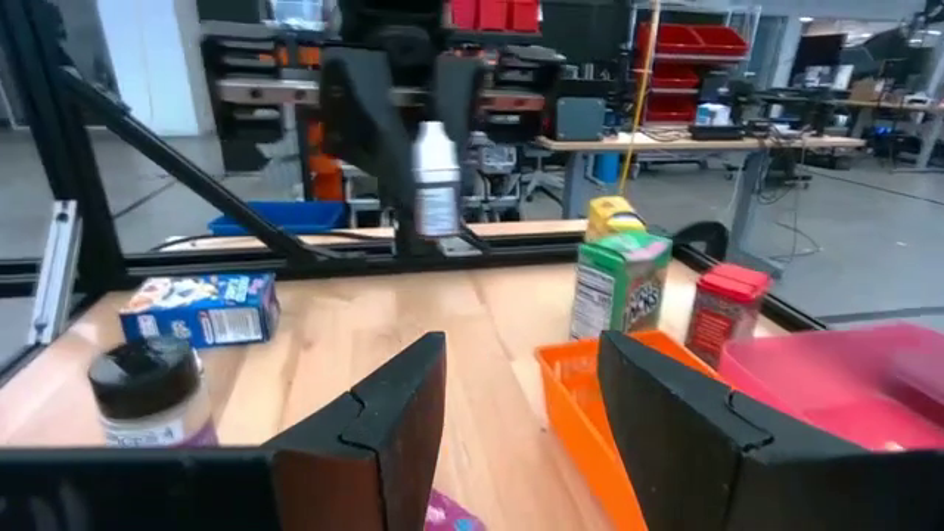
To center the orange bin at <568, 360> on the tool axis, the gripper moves 0.06m to the right and 0.13m down.
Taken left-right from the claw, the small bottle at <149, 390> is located 0.16m to the left.
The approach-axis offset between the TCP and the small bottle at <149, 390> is 0.09m.
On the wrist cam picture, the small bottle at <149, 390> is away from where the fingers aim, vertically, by 0.08m down.
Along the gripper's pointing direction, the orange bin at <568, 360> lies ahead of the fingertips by 0.21m.
